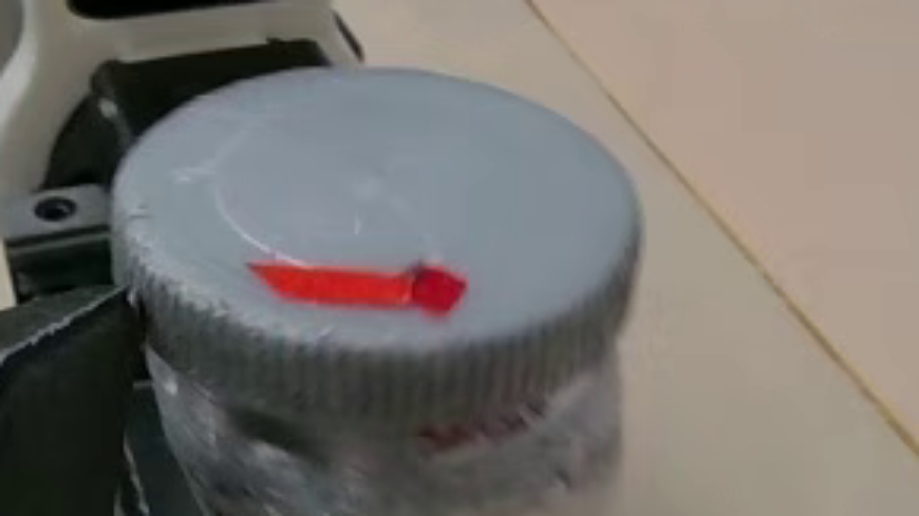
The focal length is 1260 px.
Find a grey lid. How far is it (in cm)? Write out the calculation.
Position in the image: (296, 172)
Opposite edges: (115, 246), (638, 246)
Apparent size = 638 − 115 = 523 px
Actual size ≈ 4.4 cm
Distance from the camera = focal length × actual size ÷ apparent size = 1260 × 4.4 ÷ 523 = 10.6 cm
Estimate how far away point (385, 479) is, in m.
0.10
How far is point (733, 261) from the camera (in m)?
0.46
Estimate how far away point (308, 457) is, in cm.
10.0
